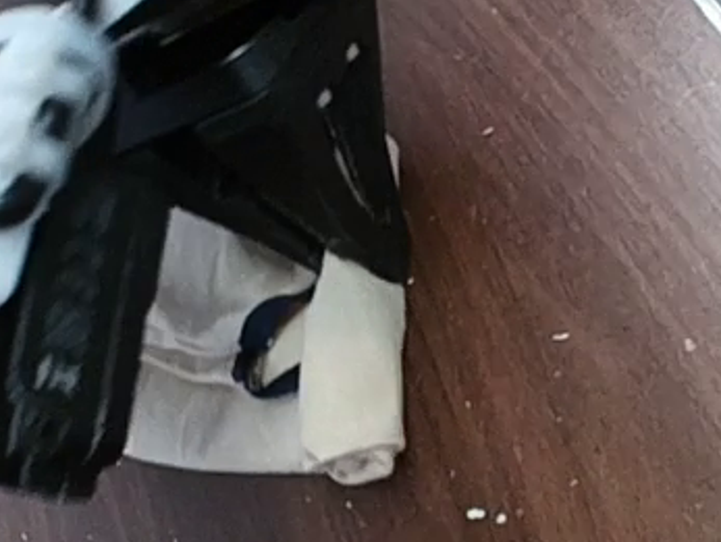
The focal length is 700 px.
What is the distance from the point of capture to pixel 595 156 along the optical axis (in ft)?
0.60

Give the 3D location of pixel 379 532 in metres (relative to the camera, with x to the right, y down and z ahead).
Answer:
(0.006, 0.074, 0.188)

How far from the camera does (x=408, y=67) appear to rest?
0.729 ft

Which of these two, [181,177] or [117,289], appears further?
[181,177]

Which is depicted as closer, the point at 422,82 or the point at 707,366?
the point at 707,366

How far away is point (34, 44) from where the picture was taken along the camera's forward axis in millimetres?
81

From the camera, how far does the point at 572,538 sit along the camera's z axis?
16.3 centimetres

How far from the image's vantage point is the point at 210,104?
125mm

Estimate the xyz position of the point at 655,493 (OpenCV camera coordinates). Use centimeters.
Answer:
(7.2, 5.4, 15.5)

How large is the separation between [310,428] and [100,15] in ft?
0.34

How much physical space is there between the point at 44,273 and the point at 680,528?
0.15m

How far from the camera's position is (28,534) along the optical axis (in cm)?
26.1

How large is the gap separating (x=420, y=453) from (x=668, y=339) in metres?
0.07

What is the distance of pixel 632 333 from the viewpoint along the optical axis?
0.17 metres

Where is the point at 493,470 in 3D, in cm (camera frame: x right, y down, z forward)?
(3.5, 5.2, 17.7)

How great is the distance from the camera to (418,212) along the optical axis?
0.21m

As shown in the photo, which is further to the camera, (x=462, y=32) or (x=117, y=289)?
(x=462, y=32)

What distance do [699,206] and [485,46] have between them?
0.275ft

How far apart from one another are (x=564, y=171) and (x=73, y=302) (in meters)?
0.14

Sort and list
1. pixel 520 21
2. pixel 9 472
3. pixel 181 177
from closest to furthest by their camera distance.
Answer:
pixel 9 472, pixel 181 177, pixel 520 21

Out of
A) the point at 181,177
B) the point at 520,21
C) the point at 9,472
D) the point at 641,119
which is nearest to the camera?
the point at 9,472

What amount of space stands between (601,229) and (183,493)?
0.16 meters

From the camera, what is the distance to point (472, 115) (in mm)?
205
